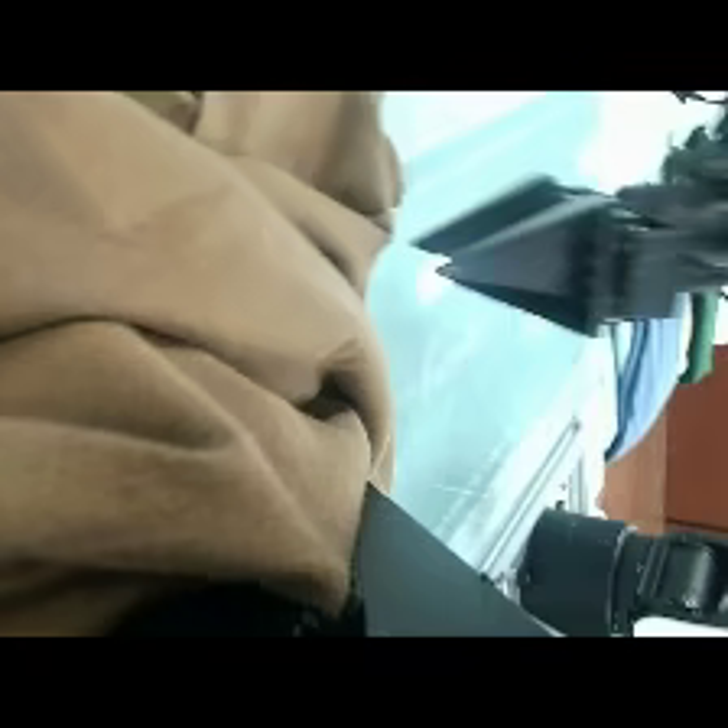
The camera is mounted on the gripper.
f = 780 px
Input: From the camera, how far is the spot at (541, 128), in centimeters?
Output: 61.0 centimeters
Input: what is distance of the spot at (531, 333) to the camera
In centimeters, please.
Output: 63.4 centimeters
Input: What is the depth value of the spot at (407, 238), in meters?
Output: 0.454 meters
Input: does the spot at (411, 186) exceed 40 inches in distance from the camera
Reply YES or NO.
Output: NO
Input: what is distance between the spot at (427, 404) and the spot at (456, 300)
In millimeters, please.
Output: 74 millimeters
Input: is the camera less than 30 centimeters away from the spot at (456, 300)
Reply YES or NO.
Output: NO
